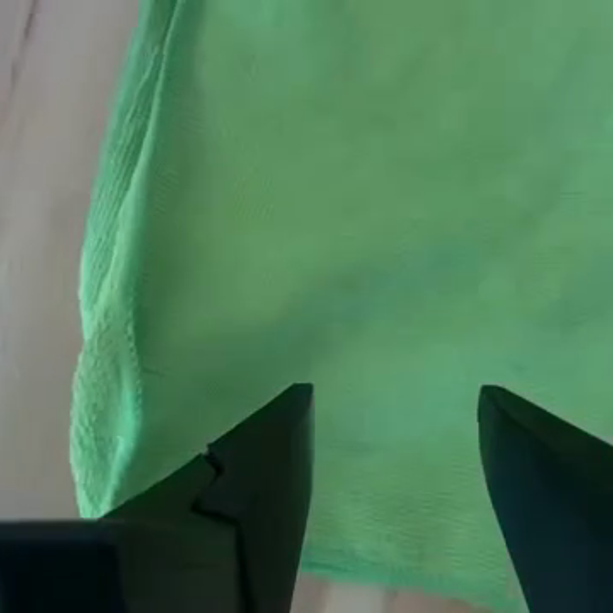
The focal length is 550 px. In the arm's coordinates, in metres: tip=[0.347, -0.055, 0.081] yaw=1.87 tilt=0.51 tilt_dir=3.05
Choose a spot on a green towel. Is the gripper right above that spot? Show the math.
Green towel: at (394, 256)
Where the gripper would land: (331, 395)
Gap right in the image ≈ 0.020 m
Gap up in the image ≈ 0.046 m
Image right, in the arm's axes = (cos(yaw), sin(yaw)) = (cos(1.87), sin(1.87)) = (-0.295, 0.956)
Image up, in the arm's axes = (-sin(yaw), cos(yaw)) = (-0.956, -0.295)
Move = gap right · image right + gap up · image up = 0.020 · (-0.295, 0.956) + 0.046 · (-0.956, -0.295) = (-0.050, 0.006) m
Goal = tip + move = (0.347, -0.055) + (-0.050, 0.006) = (0.297, -0.049) m
Length of the move = √((-0.050)² + 0.006²) = 0.050 m
Lined up (within 0.02 m)? 0.050 ≥ 0.02, so no
